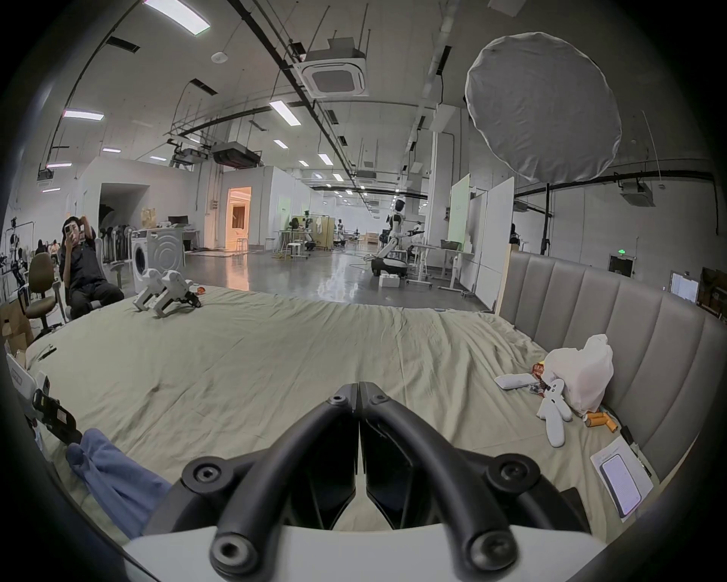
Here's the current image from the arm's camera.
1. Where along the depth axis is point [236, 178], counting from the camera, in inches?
235.9 in.
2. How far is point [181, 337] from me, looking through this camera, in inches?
I'd say 20.3 in.
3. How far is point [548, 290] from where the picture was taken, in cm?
That's 62.7 cm.
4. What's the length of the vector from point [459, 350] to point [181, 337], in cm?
90.4 cm or so.
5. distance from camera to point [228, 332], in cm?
The depth is 61.1 cm.
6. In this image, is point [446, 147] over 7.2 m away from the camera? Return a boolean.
False
